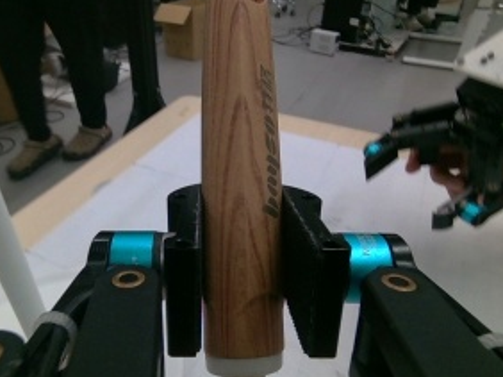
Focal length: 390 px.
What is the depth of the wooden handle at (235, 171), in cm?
8.7
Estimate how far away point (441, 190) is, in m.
0.52
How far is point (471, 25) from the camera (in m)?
2.73
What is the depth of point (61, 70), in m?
2.44
